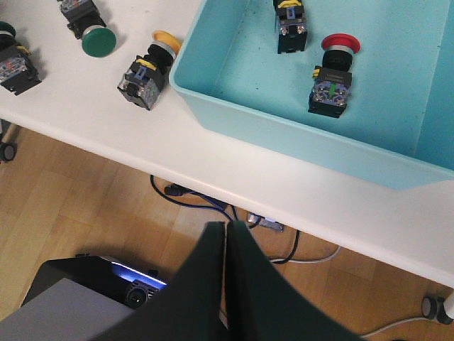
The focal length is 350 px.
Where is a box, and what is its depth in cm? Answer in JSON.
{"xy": [246, 91], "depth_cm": 38.1}
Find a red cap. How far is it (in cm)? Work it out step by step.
Pixel: (344, 39)
Endpoints: (323, 40), (360, 44)
Size in pixels = √((360 − 323)² + (44 − 40)²) = 37 px
True size ≈ 3.6 cm
Distance = focal length × true size / size in pixels = 350 × 3.6 / 37 = 34.1 cm
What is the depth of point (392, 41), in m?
0.390
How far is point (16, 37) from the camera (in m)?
0.423
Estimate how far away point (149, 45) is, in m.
0.410
